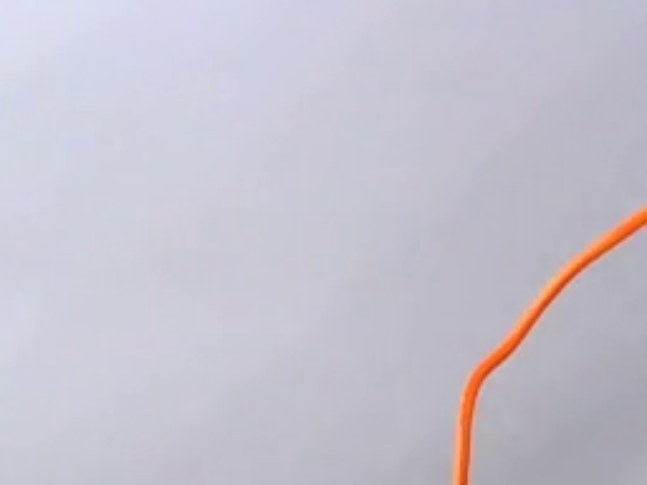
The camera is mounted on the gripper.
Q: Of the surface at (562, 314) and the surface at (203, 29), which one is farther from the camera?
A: the surface at (562, 314)
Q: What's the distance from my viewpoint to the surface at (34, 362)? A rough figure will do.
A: 770 millimetres
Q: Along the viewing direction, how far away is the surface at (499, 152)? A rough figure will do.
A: 810 millimetres
